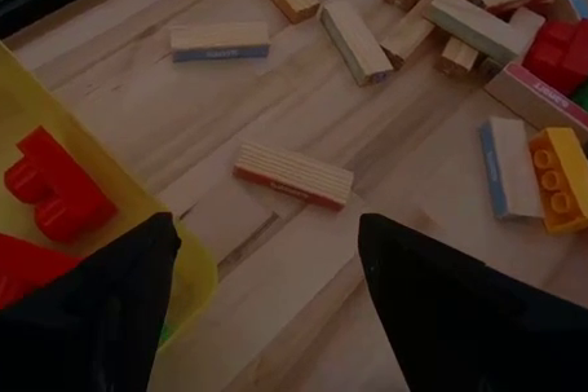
Determine the left-right offset of the wooden bar at pixel 294,172 from the fingertips. Reply in plain English. Approximately 29 millimetres to the right.
How far does the hand need to go straight ahead to be even with the wooden bar at pixel 294,172? Reply in plain English. 157 millimetres in the pointing direction.
